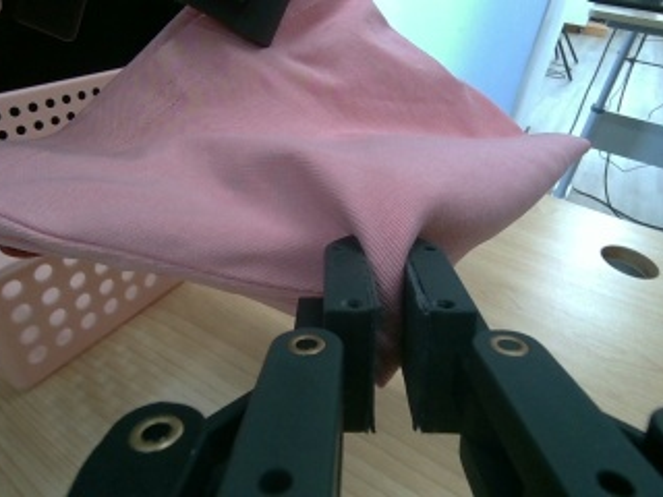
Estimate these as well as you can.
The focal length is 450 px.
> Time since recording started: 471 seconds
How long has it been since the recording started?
471 seconds
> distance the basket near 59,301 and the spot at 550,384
~0.246 m
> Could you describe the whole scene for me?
A black gripper is pinching a piece of pink fabric above a light wood-look tabletop. A pale pink basket with round holes sits on the left, and a round hole is visible in the tabletop on the right. In the background there are table legs and some dark cables on a light floor.
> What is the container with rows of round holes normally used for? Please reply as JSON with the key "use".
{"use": "holding and storing items"}
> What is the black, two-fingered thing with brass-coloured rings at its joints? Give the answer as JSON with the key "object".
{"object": "robot gripper"}
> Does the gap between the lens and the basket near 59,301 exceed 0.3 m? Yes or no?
no
